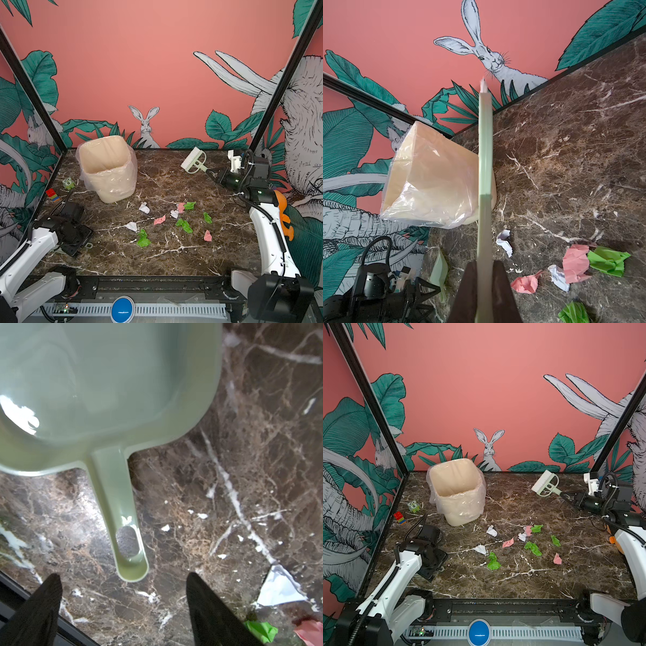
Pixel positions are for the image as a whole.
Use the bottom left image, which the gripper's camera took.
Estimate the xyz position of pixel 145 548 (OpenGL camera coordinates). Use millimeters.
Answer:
(-15, -51, -157)

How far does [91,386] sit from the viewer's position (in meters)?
0.092

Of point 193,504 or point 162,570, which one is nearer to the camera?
point 193,504

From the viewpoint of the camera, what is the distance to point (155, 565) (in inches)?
6.68

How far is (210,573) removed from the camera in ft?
0.642

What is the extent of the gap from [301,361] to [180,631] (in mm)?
263

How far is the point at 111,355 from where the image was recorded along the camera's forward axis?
89mm

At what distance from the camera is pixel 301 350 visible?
123 mm

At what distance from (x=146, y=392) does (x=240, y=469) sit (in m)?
0.088

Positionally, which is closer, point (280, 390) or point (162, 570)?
point (280, 390)

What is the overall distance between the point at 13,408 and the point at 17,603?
0.486 feet

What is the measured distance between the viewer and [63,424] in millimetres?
95

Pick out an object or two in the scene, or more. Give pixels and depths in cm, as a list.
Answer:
- dustpan (64, 387): 8.7 cm

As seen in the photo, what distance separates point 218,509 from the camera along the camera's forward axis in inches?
6.29

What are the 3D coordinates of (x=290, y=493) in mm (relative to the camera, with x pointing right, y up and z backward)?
(101, -7, -175)

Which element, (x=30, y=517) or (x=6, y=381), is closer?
(x=6, y=381)

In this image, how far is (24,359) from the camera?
0.076 metres

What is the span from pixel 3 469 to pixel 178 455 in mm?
101
